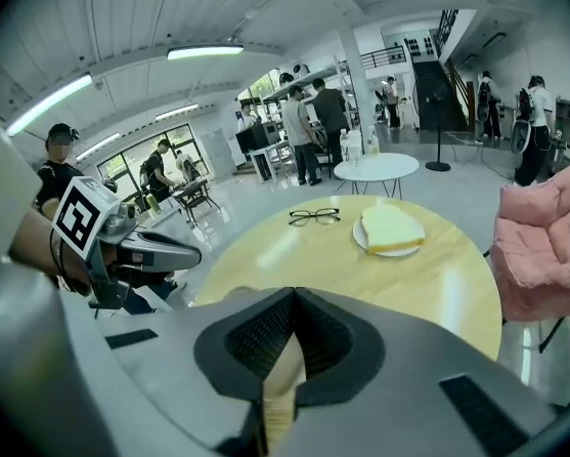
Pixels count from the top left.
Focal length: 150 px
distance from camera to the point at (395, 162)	0.71 meters.
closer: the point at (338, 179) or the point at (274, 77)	The point at (338, 179).
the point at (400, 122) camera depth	3.32 meters.
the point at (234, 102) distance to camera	4.69 meters.
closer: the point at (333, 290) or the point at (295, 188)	The point at (333, 290).
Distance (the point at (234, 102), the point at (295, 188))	5.00 meters.
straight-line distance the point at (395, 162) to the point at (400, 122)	4.76 meters.
